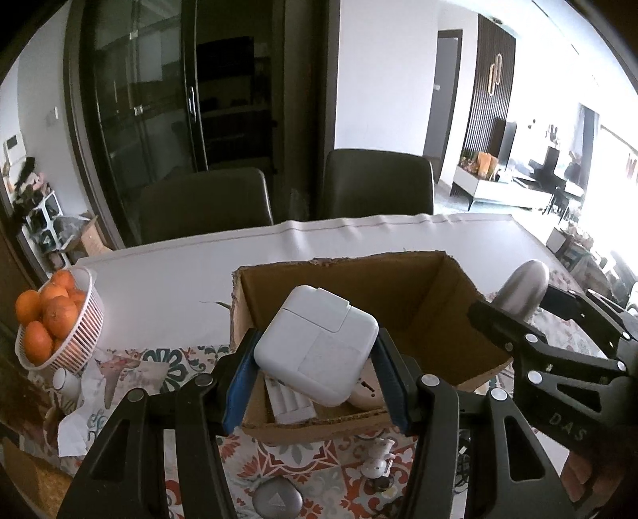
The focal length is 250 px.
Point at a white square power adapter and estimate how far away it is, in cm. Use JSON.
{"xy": [315, 343], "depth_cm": 9.6}
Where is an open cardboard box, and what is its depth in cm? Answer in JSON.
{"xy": [422, 292], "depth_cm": 29.5}
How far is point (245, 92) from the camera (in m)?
1.10
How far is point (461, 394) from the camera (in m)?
0.07
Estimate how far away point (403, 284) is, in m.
0.28
